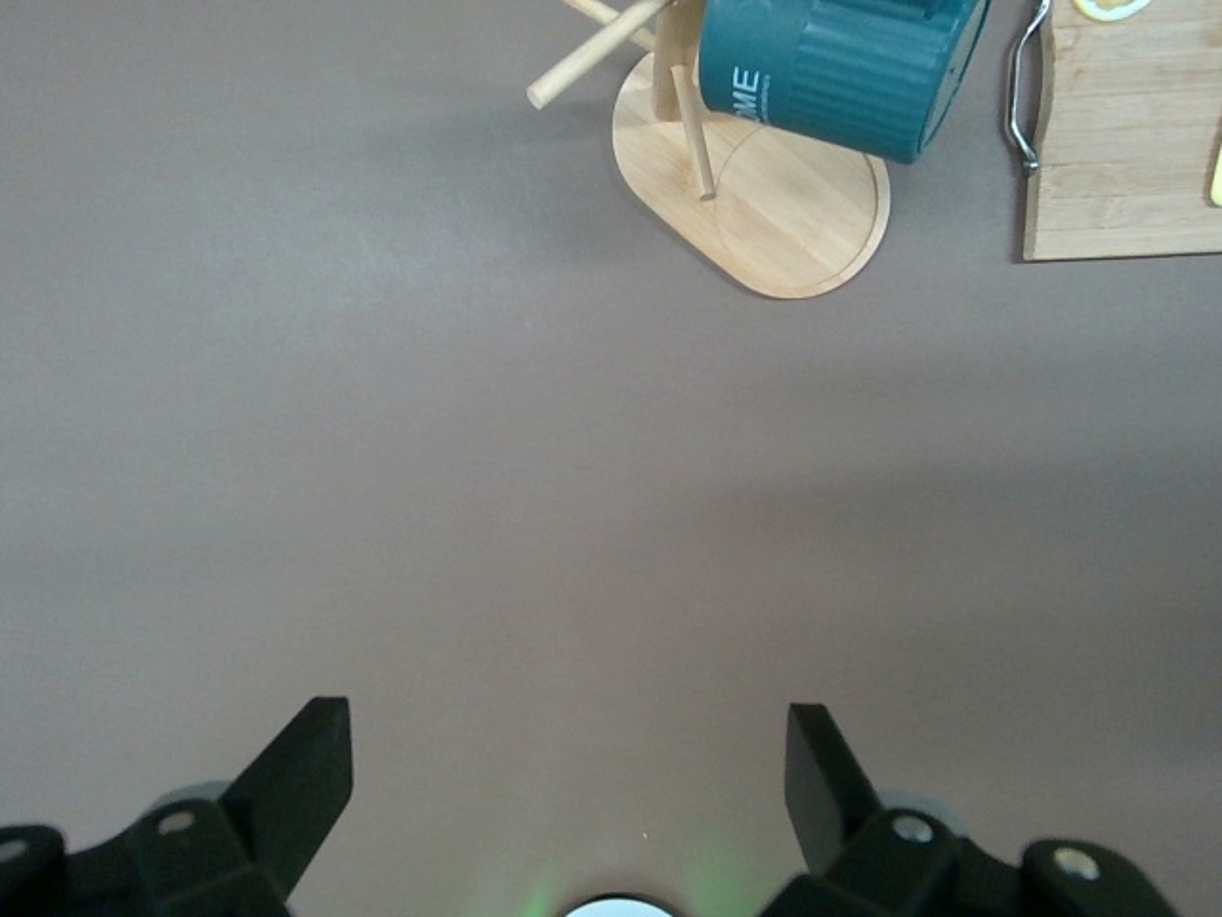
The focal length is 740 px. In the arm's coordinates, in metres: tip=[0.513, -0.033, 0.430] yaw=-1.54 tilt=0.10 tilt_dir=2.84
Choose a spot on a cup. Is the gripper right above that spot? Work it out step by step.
Cup: at (831, 77)
Going straight down, the gripper lands at: (621, 446)
Offset right in the picture: about 0.094 m
Offset up in the picture: about 0.187 m
Picture right, in the arm's axes = (cos(yaw), sin(yaw)) = (cos(-1.54), sin(-1.54)) = (0.031, -1.000)
Picture up, in the arm's axes = (-sin(yaw), cos(yaw)) = (1.000, 0.031)
Move = offset right * picture right + offset up * picture up = 0.094 * (0.031, -1.000) + 0.187 * (1.000, 0.031) = (0.190, -0.088) m
Goal = tip + move = (0.513, -0.033) + (0.190, -0.088) = (0.703, -0.121) m
Distance to move = sqrt(0.190^2 + (-0.088)^2) = 0.209 m
Lined up (within 0.02 m)? 0.209 >= 0.02, so no
